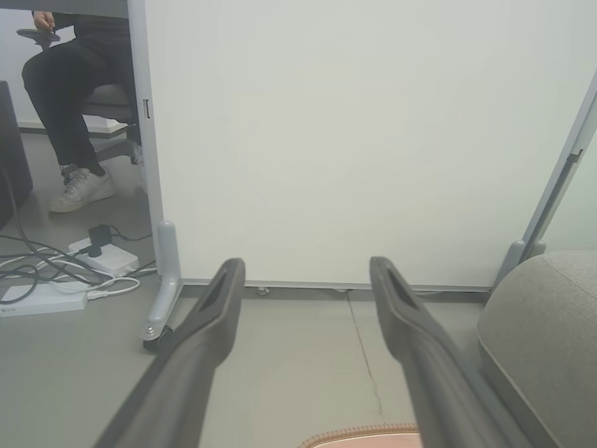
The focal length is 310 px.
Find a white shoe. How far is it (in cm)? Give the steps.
Pixel: (89, 187)
Edge pixels: (72, 173), (84, 204)
Size in pixels = √((84 - 72)² + (204 - 173)²) = 33 px
True size ≈ 13.7 cm
Depth = focal length · true size / size in pixels = 310 · 13.7 / 33 = 128.7 cm
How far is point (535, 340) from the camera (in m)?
0.525
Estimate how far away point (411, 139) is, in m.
0.690
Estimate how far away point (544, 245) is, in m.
0.871
